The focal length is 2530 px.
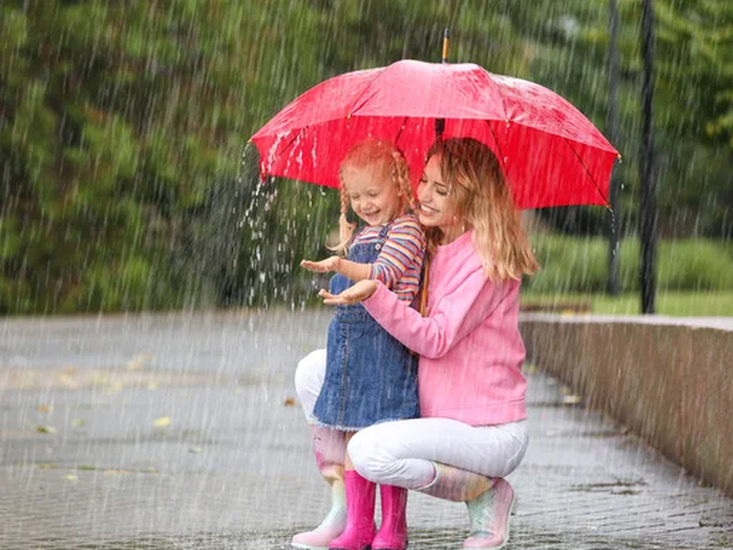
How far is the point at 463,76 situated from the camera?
358 inches

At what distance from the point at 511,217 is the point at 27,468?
5.99 metres

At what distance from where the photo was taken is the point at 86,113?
54565 millimetres

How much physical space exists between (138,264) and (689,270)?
1244 cm

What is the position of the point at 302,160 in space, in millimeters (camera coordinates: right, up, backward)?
(-261, 466, -10309)

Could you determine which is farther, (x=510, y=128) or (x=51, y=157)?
(x=51, y=157)

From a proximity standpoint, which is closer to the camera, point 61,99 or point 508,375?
point 508,375

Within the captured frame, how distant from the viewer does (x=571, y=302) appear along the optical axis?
115 ft

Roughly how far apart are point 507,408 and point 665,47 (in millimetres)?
35781

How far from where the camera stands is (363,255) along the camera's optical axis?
9.00 meters

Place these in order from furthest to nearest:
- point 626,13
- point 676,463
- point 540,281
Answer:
point 540,281 > point 626,13 > point 676,463

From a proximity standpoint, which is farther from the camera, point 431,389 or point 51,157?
point 51,157

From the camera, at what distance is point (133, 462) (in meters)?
14.9

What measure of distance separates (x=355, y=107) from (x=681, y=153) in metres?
68.5

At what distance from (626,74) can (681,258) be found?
35.2ft

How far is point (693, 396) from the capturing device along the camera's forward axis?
13.4 metres

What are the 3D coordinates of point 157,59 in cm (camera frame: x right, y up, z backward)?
(-460, 474, -5571)

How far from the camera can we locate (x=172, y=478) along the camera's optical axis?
13.7 m

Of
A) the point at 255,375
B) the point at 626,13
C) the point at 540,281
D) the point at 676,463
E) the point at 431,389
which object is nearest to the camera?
the point at 431,389

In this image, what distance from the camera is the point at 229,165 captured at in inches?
2180

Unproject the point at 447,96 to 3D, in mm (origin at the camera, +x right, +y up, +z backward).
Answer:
(286, 629, -8928)

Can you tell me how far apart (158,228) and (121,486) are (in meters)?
43.9

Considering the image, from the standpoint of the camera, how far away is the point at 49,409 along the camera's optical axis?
20.3m
